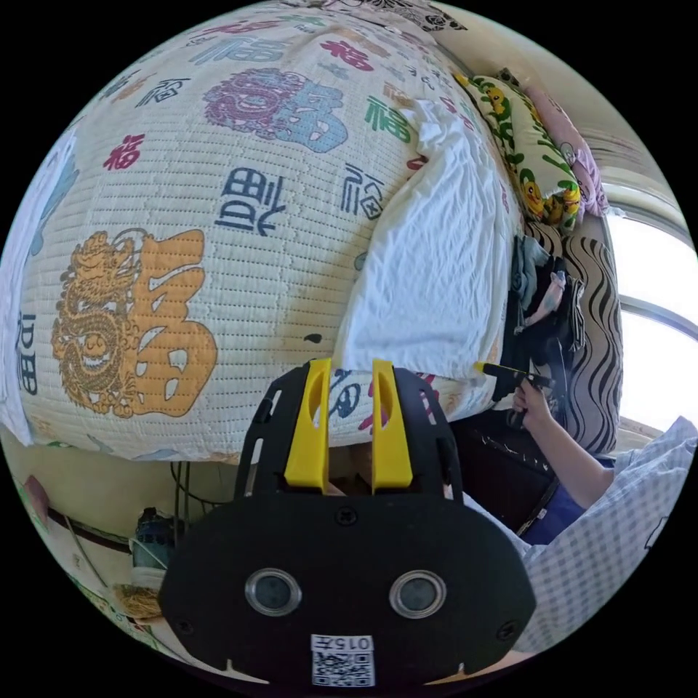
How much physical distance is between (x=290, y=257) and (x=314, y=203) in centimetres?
5.8

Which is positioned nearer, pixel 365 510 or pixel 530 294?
pixel 365 510

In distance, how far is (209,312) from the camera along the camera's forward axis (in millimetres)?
134

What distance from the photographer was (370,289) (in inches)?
7.86

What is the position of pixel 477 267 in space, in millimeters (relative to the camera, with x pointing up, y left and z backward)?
(170, -238, -323)

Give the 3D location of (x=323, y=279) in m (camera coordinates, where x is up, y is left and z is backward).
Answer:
(0.070, 0.026, -0.178)

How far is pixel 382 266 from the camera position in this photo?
0.203 metres

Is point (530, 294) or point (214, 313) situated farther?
point (530, 294)

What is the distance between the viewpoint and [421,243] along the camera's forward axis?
23.2 cm

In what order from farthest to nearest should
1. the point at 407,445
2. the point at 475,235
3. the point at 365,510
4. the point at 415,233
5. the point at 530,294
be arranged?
the point at 530,294 → the point at 475,235 → the point at 415,233 → the point at 407,445 → the point at 365,510

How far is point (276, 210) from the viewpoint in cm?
14.0

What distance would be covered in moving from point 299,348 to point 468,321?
30.3 centimetres

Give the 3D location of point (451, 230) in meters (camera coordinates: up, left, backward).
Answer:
(0.199, -0.156, -0.263)

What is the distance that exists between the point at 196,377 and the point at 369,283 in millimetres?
178

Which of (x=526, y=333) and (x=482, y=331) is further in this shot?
(x=526, y=333)

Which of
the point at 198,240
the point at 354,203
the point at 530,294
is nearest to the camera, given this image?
the point at 198,240

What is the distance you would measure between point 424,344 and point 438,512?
0.243 m

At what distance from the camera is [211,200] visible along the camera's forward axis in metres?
0.109

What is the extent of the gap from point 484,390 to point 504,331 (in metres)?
0.196

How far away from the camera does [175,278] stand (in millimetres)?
112

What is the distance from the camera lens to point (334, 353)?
19.6cm

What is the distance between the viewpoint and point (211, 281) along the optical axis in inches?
5.06

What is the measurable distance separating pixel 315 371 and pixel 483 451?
684mm
